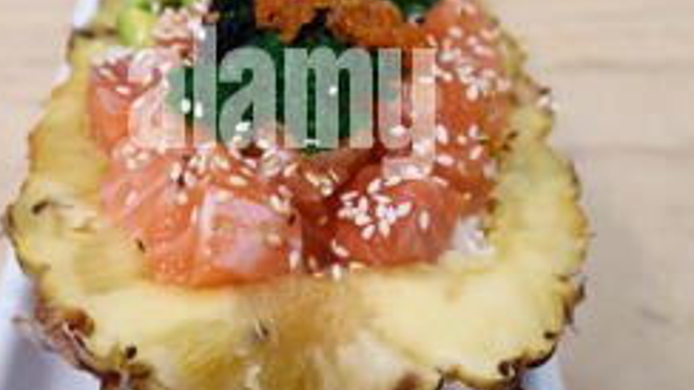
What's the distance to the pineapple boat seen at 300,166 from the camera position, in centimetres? Roughly 25 centimetres from the viewpoint.
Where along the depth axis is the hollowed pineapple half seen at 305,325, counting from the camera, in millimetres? Roughly 232 millimetres.
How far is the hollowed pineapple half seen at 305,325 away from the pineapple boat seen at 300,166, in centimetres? Approximately 4 centimetres.
